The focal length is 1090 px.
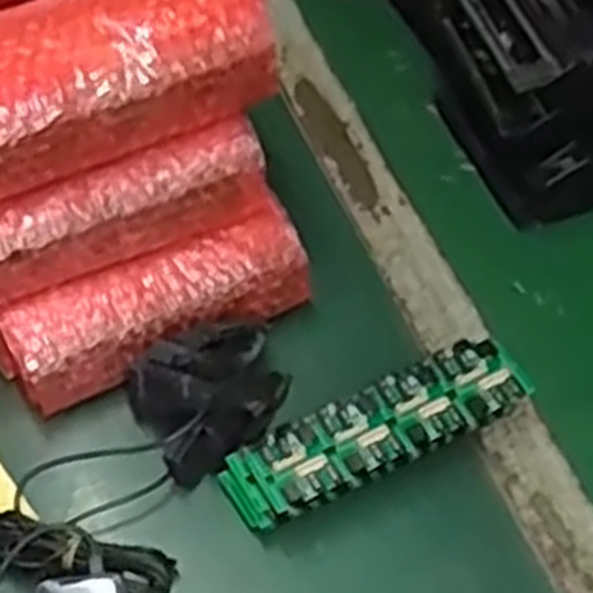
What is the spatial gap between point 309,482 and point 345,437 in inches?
1.57

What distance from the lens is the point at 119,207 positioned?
674mm

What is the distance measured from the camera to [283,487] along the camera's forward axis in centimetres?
64.3

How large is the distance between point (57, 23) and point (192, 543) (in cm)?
32.8

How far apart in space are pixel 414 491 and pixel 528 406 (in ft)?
0.31

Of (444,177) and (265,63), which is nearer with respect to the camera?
(265,63)

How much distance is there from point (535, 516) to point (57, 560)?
298mm

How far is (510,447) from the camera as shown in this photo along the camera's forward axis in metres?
0.71

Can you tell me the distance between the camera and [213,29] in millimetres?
661

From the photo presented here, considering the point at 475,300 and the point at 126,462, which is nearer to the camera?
the point at 126,462

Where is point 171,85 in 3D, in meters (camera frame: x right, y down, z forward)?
(-0.075, -0.123, 0.657)

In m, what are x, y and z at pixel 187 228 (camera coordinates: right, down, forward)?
(-0.071, -0.043, 0.710)

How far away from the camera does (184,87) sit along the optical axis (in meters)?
0.66

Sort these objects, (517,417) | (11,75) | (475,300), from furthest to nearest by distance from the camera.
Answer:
(475,300) → (517,417) → (11,75)

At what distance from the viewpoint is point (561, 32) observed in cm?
81.2

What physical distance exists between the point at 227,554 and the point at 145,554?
0.200 feet

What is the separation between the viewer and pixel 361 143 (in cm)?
87.4

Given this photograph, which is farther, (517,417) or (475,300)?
(475,300)

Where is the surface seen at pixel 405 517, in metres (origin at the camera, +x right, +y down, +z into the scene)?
(0.068, 0.139, 0.683)

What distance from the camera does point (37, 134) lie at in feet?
2.08

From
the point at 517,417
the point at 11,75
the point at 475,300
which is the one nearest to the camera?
the point at 11,75

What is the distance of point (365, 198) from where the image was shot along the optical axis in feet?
2.75

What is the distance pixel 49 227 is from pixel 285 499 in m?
0.22
